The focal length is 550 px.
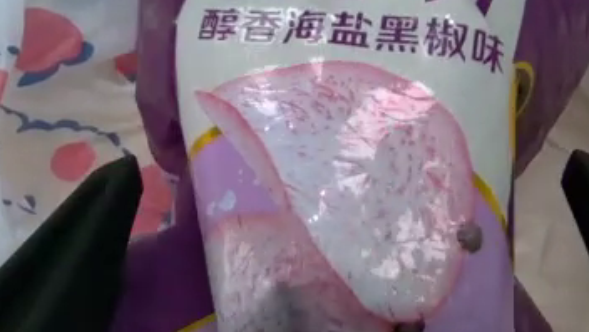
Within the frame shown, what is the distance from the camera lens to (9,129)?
0.230 m

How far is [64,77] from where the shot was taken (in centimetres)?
24.0

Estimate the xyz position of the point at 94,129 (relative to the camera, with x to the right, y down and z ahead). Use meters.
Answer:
(-0.082, -0.014, 0.227)

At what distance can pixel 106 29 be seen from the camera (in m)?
0.249

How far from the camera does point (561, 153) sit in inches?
7.99

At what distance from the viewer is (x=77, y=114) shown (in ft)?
0.756

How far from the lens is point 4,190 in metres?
0.216

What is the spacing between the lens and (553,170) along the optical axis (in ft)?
0.656

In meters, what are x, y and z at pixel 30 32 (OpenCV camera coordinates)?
(-0.120, -0.061, 0.255)

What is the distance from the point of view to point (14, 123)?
231 millimetres

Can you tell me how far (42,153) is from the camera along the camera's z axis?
223 mm
